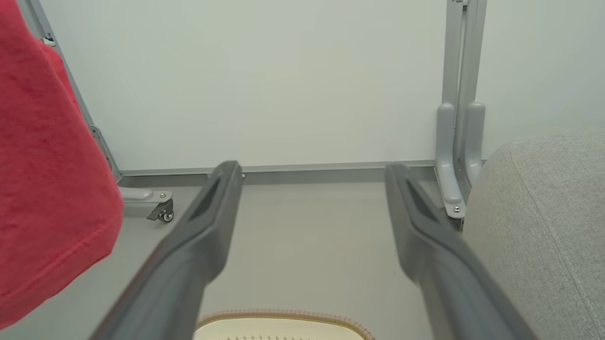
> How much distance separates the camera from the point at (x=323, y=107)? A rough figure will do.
Around 90 cm.
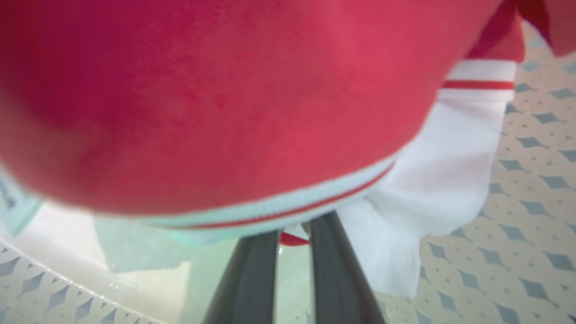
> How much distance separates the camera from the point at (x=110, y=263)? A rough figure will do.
Around 12 cm.
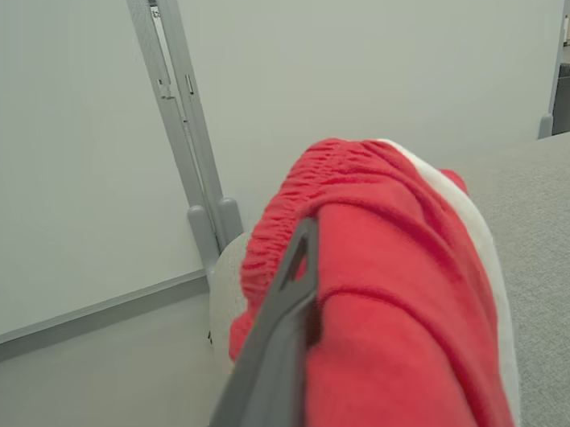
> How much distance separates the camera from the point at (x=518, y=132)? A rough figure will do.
Around 107 cm.
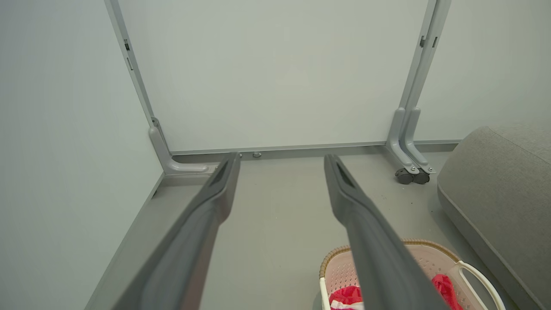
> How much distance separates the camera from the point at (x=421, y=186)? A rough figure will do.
Around 79 cm.
